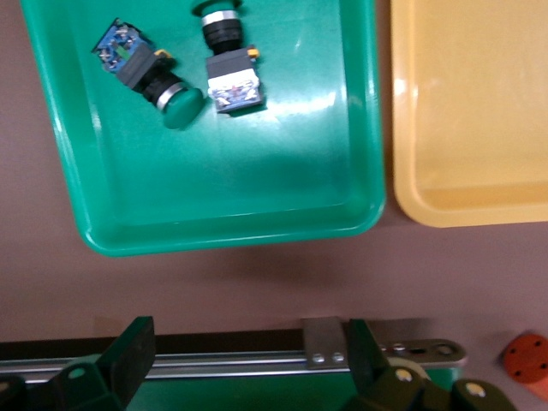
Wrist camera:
Say the depth of the spot at pixel (532, 89). (in millimetres)
Answer: 251mm
Which one is closer up, the spot at pixel (20, 207) or the spot at pixel (275, 61)?
Answer: The spot at pixel (275, 61)
what depth is the spot at pixel (243, 301) at
(in millimetres)
Answer: 306mm
Is the spot at pixel (64, 233) set back farther from the camera than the spot at pixel (507, 85)? Answer yes or no.
Answer: Yes
What's the camera depth reading for the spot at pixel (341, 398) (millimetres)?
Answer: 242mm
